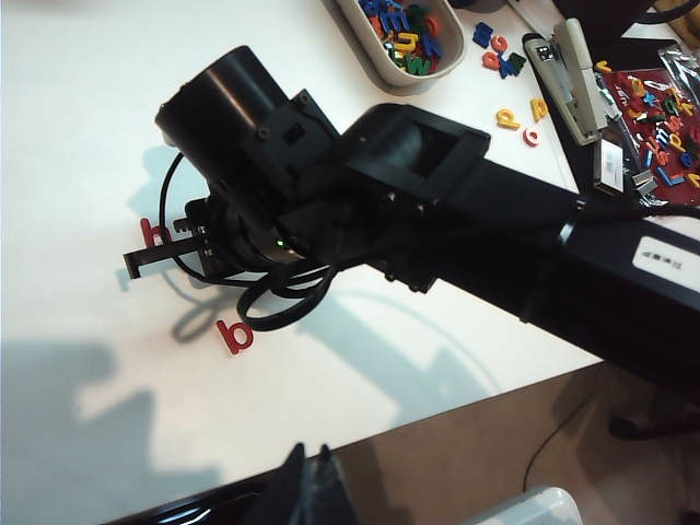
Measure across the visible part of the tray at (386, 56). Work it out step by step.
Actual size ≈ 11.8 cm
Opposite edges: (360, 44), (464, 44)
Apparent size = 464 − 360 = 104 px
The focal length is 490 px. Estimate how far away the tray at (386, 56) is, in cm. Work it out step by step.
Depth = focal length × actual size / apparent size = 490 × 11.8 / 104 = 55.6 cm
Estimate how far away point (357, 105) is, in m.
0.55
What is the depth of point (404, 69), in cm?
56.2
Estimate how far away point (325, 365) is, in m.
0.45
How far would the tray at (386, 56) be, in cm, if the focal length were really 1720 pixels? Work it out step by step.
Depth = focal length × actual size / apparent size = 1720 × 11.8 / 104 = 195.2 cm
